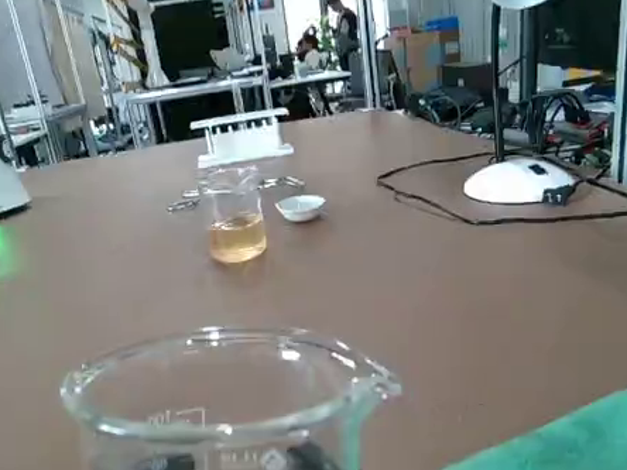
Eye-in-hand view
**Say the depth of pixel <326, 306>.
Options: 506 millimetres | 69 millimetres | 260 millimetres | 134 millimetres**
506 millimetres

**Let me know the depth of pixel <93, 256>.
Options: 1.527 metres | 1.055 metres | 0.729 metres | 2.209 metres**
0.729 metres

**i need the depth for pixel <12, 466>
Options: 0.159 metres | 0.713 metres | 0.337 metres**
0.337 metres

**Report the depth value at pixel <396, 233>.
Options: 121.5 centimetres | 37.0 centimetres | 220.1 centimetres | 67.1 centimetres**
67.1 centimetres

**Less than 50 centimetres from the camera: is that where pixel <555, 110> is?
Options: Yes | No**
No

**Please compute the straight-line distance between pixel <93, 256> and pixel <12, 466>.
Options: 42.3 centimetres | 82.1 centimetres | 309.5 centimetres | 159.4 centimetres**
42.3 centimetres

